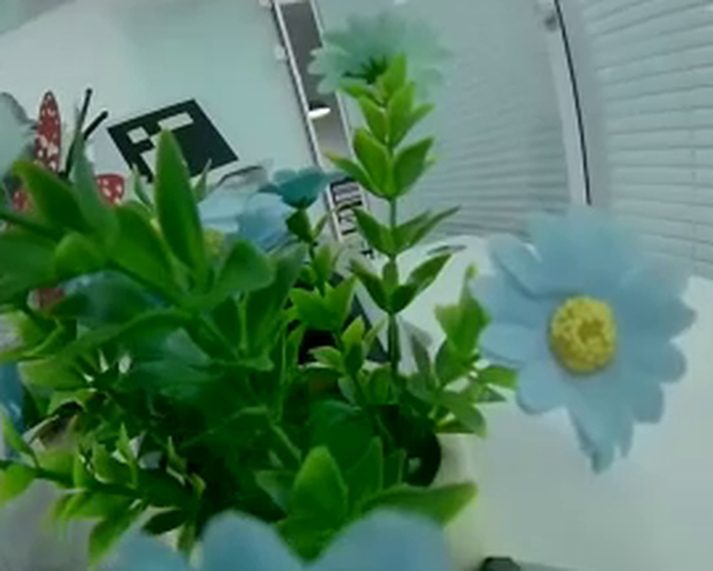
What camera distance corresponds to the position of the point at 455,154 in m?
0.93

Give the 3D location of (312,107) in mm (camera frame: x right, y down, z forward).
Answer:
(-250, -1084, 2392)

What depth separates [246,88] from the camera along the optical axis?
228.4cm

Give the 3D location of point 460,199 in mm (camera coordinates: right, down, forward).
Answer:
(247, -208, 957)

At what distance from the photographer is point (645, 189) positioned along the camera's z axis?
0.49m

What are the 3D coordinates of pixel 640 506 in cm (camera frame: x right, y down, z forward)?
(12.4, 8.7, 13.4)

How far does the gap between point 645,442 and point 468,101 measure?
31.17 inches

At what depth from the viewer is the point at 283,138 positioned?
7.849 feet

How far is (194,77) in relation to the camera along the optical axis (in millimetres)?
2203

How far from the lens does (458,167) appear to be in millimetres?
933

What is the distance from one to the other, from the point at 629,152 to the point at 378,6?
0.82 meters

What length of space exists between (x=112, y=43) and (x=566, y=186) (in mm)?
2610

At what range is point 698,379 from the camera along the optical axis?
201 millimetres

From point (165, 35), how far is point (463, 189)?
2194 mm

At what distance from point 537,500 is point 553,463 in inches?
1.02

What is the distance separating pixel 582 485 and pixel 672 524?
4.3 centimetres

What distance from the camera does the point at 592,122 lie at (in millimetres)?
546

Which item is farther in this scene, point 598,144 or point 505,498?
point 598,144

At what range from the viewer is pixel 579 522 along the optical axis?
0.14 meters
